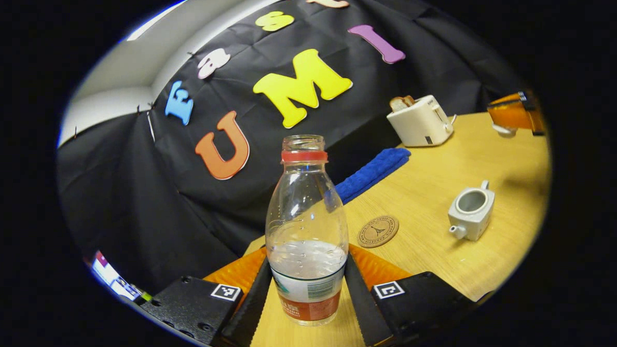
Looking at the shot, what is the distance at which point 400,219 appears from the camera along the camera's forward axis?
288 mm

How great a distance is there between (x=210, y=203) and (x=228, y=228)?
0.550 feet

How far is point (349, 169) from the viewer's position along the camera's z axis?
0.621 metres

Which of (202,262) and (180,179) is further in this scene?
(180,179)

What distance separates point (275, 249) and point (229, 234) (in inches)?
30.26

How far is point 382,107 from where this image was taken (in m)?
0.554

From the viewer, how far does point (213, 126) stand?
0.654 metres

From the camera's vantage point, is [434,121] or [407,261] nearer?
[407,261]

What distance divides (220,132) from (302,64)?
0.491 m

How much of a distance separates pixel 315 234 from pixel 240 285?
60 millimetres

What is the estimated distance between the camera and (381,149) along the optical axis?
602mm

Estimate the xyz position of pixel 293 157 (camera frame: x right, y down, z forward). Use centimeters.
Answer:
(-0.9, -1.1, 10.0)

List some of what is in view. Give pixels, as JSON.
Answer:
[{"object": "table", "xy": [435, 267]}, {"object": "white teapot lid", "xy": [501, 130]}, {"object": "round coaster", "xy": [376, 231]}, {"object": "water bottle", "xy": [305, 231]}]

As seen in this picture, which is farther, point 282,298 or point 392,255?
point 392,255

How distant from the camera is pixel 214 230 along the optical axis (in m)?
0.674

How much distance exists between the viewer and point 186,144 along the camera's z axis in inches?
26.25

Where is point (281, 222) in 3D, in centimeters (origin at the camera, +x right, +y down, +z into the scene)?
(-1.7, 3.4, 9.6)

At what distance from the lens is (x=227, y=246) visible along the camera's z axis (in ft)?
2.193
